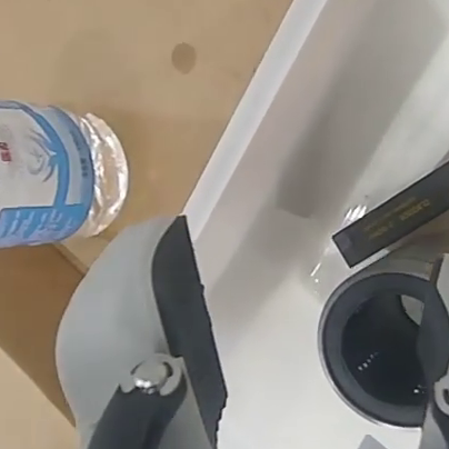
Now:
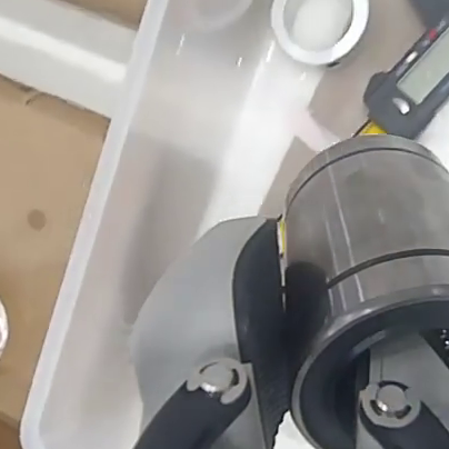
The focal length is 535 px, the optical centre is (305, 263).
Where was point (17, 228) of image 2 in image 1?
[158, 64]
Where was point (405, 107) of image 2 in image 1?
out of view
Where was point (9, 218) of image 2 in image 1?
[152, 49]
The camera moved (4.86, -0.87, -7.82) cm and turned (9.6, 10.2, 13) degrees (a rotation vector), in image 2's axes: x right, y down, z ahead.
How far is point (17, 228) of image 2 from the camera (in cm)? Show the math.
In image 1: (158, 64)
Lens distortion: too large to triangulate
Depth: about 32.6 cm
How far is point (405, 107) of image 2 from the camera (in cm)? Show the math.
In image 1: out of view, so can't triangulate
Depth: about 25.4 cm
